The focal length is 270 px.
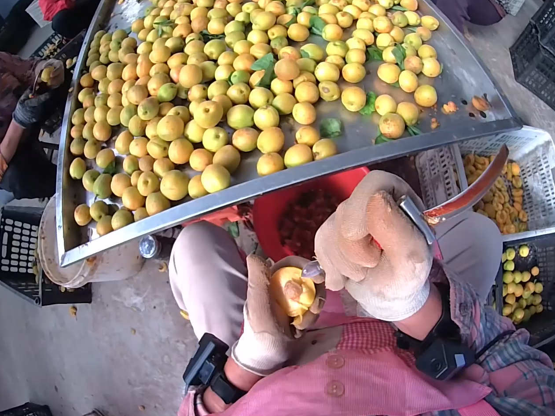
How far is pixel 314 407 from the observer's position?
170 mm

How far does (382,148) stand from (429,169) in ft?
1.575

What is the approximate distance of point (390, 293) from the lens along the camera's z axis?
0.162 m

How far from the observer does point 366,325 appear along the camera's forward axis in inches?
12.21

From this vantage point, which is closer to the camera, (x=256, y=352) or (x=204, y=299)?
(x=256, y=352)

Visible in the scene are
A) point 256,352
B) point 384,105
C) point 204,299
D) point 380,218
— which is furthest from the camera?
point 384,105

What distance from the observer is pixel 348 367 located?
0.199 m

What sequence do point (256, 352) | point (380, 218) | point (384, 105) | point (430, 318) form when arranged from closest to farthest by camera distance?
point (380, 218), point (430, 318), point (256, 352), point (384, 105)

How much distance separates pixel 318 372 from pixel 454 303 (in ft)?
0.438

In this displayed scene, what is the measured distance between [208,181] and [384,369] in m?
0.356

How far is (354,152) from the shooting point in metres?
0.416

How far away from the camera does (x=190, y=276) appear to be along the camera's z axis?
411 mm

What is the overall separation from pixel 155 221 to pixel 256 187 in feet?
0.586

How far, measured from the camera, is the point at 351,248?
0.569 ft

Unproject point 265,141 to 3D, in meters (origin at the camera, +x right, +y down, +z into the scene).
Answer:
(-0.021, -0.112, 0.448)

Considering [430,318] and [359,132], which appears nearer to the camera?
[430,318]

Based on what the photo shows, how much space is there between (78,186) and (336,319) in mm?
613

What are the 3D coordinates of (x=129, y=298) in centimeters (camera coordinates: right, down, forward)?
(-55.2, 31.9, 84.7)

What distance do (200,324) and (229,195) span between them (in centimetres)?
21.4

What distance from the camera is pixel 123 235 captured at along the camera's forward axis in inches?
16.74

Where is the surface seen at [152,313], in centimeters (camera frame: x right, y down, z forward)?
(-44.5, 36.2, 82.8)

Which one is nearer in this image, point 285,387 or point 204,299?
point 285,387

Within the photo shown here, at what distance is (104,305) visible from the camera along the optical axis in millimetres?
869
